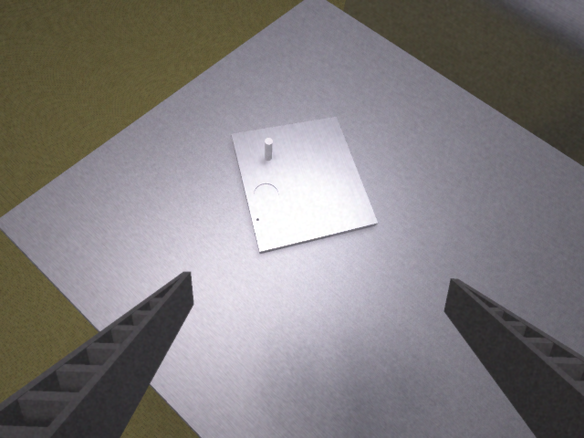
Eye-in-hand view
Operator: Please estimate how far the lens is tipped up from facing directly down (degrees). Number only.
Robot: 21
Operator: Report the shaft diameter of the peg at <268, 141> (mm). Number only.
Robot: 10
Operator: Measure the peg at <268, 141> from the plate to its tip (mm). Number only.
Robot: 39
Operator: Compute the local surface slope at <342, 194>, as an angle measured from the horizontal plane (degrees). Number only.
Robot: 0
